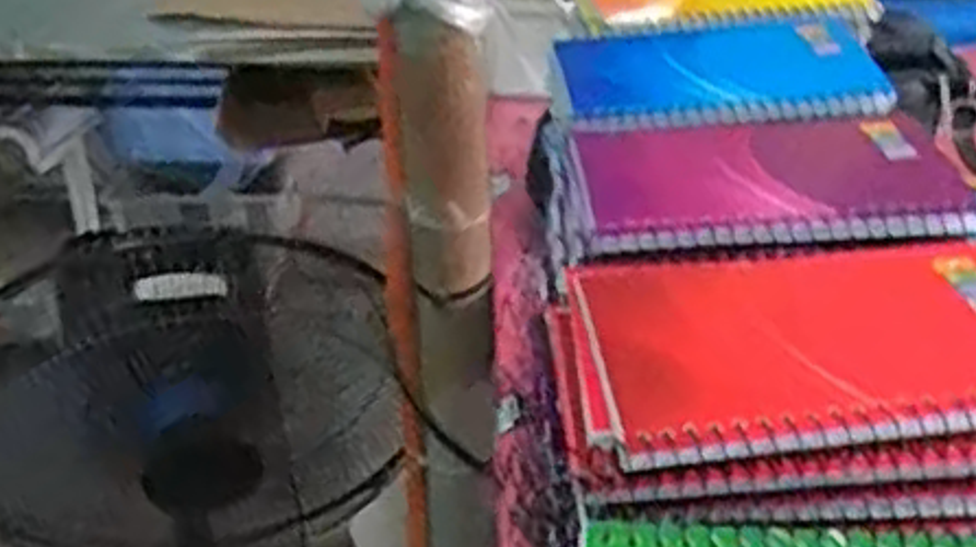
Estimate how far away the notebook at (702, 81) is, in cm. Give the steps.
Endpoints: (551, 85), (879, 68)
Physical size ≈ 14.0 cm
Size in the image = √((879 − 551)² + (85 − 68)²) = 328 px
Focal length ≈ 1220 px
Depth = focal length × physical size / size in the image = 1220 × 14.0 / 328 = 52.1 cm
